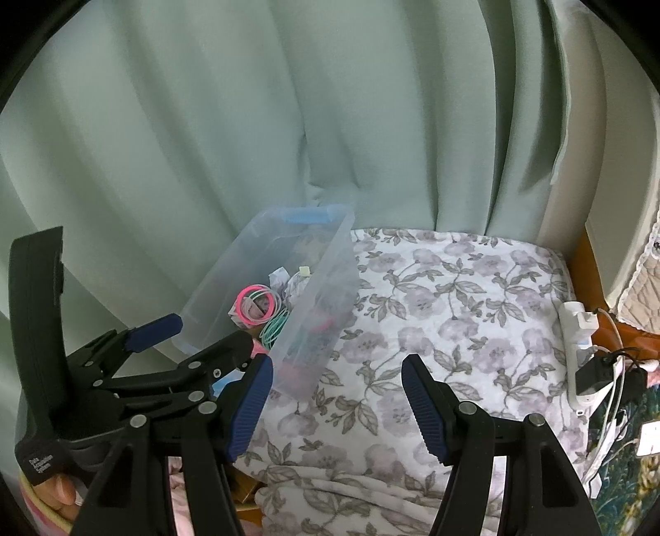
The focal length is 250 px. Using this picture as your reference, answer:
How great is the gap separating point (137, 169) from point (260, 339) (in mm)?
349

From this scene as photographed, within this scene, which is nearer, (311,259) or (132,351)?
(132,351)

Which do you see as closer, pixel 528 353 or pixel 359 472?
pixel 359 472

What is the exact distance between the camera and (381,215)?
0.534m

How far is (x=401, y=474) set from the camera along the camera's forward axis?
262 millimetres

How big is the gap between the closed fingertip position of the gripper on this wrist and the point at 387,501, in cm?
22.8

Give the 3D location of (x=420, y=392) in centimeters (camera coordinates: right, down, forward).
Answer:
(3.5, 4.1, 9.3)

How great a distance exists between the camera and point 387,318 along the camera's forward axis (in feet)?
1.403

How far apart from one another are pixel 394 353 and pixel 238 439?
0.344 metres

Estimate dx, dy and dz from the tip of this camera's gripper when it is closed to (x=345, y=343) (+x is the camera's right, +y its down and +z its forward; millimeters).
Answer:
(19, 52, 291)

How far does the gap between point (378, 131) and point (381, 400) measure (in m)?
0.432

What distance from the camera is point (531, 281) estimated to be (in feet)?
1.233

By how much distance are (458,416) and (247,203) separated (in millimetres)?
562

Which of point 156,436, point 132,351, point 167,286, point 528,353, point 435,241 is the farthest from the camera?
point 435,241

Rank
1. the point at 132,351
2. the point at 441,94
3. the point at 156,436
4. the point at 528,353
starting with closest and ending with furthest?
the point at 156,436 → the point at 132,351 → the point at 441,94 → the point at 528,353

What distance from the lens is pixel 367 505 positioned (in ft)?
0.699

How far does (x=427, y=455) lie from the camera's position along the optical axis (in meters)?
0.269

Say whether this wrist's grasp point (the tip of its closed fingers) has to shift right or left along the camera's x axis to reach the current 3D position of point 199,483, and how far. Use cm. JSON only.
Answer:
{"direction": "left", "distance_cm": 3.5}

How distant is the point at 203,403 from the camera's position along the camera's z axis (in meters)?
0.077

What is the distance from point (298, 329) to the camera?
0.270 m

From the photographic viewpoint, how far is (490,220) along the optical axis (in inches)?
16.95

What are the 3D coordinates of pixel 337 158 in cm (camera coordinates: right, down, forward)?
(0.7, -25.7, 44.9)

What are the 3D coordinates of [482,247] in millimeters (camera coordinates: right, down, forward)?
(312, -91, 465)

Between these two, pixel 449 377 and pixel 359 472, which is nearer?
pixel 359 472

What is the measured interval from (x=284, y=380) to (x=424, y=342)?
224 millimetres

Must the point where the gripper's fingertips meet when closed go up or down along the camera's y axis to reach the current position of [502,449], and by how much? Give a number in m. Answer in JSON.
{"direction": "down", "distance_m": 0.018}

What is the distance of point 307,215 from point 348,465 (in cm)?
40.2
